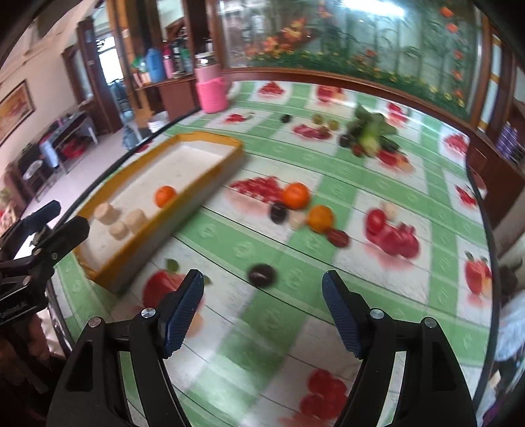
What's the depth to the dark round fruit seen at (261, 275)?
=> About 18.9cm
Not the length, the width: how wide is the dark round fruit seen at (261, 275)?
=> About 2.8cm
